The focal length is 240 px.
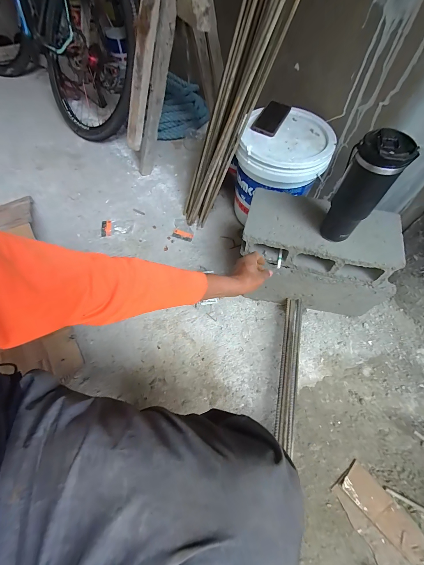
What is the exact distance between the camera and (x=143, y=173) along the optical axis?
1158 millimetres

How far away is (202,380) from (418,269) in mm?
733

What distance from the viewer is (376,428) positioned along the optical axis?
686mm

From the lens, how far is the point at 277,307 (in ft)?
2.78

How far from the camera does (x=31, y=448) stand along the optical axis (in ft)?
1.00

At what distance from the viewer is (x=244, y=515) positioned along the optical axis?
0.648ft

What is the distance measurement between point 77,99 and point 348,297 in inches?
77.17

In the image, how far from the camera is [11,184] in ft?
3.94

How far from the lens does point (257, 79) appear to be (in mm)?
639

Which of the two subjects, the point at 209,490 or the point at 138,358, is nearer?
the point at 209,490

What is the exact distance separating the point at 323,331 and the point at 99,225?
951 mm

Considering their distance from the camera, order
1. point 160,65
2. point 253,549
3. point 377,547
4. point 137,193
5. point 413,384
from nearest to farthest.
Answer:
point 253,549
point 377,547
point 413,384
point 160,65
point 137,193

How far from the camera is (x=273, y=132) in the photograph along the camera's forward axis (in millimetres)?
782

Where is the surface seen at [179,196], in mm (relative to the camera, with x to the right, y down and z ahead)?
(-145, -384, 1088)

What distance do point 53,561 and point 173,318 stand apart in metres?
0.58

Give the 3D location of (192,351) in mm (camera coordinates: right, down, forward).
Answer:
(-60, 217, 765)

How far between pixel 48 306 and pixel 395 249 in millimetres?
723

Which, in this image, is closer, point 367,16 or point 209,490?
point 209,490

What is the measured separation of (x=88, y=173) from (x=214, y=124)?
0.73 m

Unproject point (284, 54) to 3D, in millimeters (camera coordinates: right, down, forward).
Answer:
(244, -773, 822)

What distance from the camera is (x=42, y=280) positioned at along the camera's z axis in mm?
226

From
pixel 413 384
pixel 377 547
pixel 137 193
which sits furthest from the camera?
pixel 137 193

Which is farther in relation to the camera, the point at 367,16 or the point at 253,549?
the point at 367,16
